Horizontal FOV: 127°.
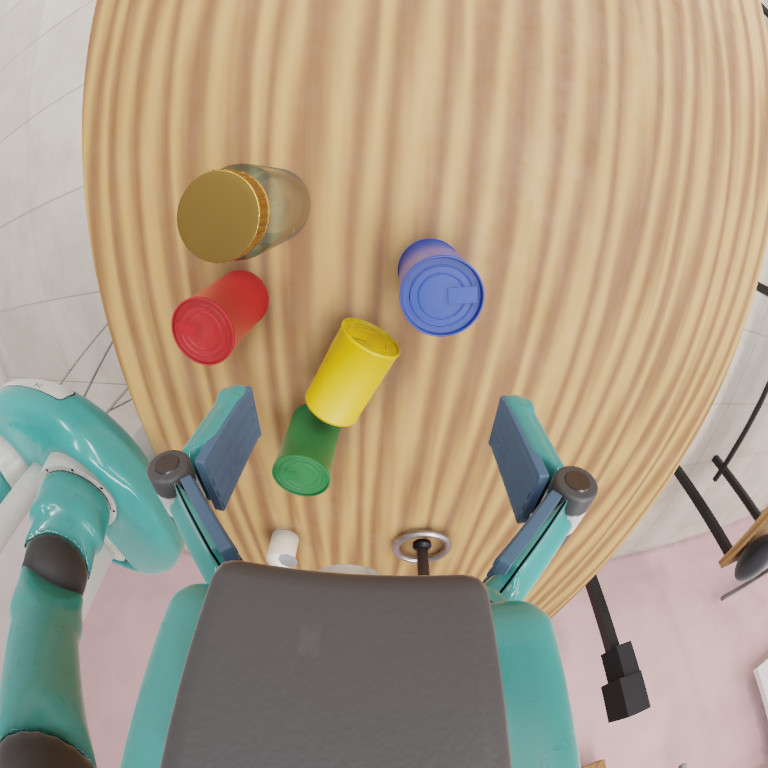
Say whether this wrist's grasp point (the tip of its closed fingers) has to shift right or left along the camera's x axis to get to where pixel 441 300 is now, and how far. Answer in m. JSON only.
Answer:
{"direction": "right", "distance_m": 0.049}

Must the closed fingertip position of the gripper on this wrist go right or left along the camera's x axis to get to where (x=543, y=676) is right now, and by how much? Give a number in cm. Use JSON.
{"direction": "right", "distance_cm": 2.8}

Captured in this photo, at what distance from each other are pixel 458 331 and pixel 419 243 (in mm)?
106

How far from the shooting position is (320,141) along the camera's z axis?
0.909ft

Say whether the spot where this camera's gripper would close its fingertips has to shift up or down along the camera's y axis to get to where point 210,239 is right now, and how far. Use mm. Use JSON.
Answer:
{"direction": "up", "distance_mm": 114}

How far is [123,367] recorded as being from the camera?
0.416 m

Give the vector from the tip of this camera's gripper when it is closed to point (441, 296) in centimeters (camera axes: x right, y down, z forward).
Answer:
(4.9, -8.1, 12.9)

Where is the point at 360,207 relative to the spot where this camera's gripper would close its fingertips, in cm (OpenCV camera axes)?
(-2.0, -18.8, 17.8)

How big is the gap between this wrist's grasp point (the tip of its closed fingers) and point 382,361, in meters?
0.203

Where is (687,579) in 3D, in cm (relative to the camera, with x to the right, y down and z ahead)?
(271.9, 175.1, 188.3)

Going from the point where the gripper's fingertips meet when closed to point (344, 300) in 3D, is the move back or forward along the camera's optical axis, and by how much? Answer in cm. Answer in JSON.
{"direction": "forward", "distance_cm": 23.1}

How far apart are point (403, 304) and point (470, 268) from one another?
0.060 metres

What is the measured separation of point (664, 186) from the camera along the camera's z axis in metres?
0.267

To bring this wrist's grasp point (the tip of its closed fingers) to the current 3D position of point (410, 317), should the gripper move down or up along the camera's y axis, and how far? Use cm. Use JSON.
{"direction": "up", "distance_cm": 6.6}

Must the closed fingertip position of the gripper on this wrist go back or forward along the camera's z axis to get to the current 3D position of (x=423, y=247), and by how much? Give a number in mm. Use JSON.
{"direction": "forward", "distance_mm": 156}

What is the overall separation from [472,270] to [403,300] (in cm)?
5.9

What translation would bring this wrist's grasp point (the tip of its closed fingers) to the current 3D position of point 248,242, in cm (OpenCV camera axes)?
(-8.9, -10.9, 7.4)

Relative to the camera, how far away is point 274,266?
0.346 m

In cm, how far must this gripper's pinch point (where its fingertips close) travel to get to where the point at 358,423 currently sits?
32.2

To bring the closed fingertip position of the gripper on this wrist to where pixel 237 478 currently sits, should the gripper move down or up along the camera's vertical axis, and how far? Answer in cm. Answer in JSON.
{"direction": "down", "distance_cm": 2.2}
